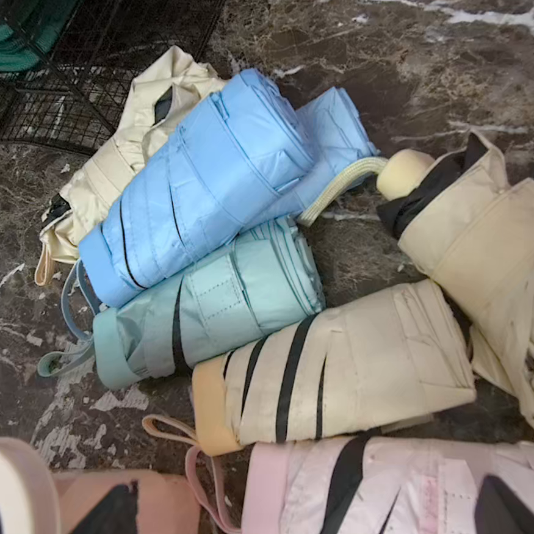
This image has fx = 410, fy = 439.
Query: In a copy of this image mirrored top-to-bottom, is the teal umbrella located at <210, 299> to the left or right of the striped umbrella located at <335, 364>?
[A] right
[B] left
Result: B
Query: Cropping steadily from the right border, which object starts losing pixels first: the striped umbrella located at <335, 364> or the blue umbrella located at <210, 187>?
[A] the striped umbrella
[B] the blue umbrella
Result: A
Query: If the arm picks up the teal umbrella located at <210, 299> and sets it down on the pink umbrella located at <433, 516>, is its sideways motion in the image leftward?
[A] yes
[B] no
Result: B
